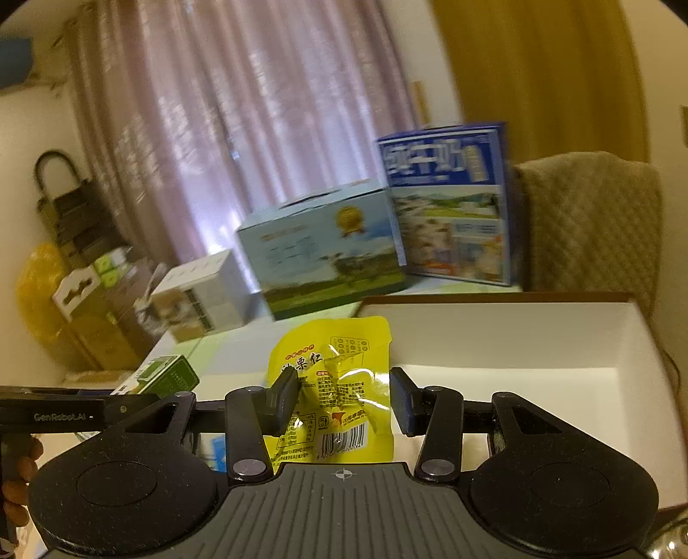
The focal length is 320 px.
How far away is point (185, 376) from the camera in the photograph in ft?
0.81

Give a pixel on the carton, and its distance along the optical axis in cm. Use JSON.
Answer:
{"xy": [163, 374], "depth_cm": 22.9}

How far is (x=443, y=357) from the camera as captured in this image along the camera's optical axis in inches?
16.28

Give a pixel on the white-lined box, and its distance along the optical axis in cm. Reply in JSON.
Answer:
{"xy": [516, 335], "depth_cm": 34.7}

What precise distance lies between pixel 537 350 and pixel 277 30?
157.9cm

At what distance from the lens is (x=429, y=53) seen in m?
0.55

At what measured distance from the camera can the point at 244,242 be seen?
559 mm

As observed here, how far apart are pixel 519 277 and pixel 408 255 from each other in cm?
22.9

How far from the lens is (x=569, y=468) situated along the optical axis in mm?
48

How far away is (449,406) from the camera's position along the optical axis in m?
0.08

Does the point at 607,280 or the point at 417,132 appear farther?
the point at 607,280

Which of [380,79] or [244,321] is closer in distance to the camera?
[244,321]

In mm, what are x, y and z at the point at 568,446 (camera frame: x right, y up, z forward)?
(52, -34, 55)

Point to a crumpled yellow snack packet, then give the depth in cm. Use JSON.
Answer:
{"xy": [339, 378], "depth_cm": 15.3}

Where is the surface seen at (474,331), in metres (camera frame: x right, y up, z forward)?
(0.158, -0.040, 0.370)

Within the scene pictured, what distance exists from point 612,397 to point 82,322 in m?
1.65

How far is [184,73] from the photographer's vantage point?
1173 mm

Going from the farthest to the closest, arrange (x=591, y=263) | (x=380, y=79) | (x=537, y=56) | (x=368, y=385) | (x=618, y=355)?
(x=380, y=79), (x=591, y=263), (x=537, y=56), (x=618, y=355), (x=368, y=385)

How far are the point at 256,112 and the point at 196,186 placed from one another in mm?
504

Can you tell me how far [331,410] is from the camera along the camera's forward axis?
0.462ft
